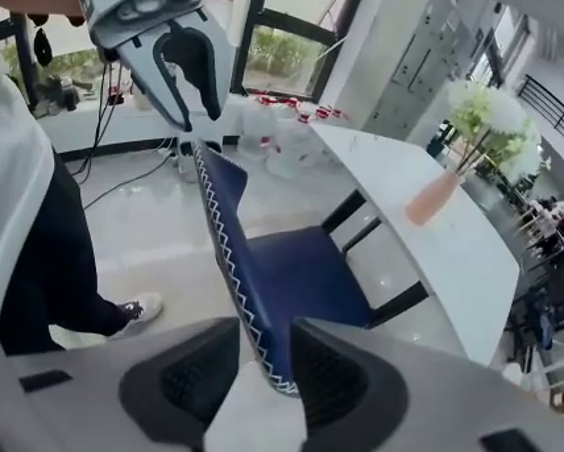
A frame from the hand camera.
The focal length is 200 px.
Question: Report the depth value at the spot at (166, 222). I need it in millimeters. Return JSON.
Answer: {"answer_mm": 1006}

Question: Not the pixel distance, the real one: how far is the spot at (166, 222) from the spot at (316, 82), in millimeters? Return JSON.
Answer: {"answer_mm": 2001}

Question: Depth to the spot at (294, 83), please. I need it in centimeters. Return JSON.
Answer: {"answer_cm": 181.0}

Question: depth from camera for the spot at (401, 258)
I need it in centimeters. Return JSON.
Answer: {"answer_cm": 142.5}

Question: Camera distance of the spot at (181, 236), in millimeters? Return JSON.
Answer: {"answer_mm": 989}

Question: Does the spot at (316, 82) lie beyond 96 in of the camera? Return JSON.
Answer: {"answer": false}

